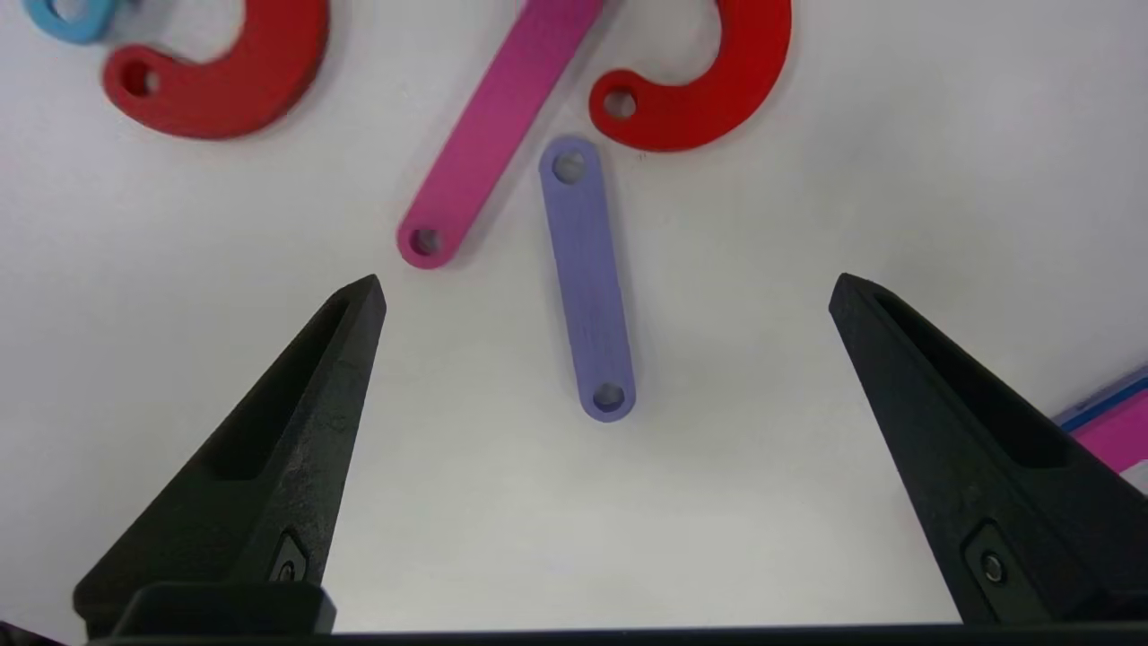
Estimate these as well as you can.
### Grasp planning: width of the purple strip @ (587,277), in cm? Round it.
About 2 centimetres.

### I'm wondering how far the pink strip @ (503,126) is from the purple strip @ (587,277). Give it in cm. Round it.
~5 centimetres

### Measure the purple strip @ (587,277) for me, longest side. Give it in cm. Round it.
9 centimetres, roughly.

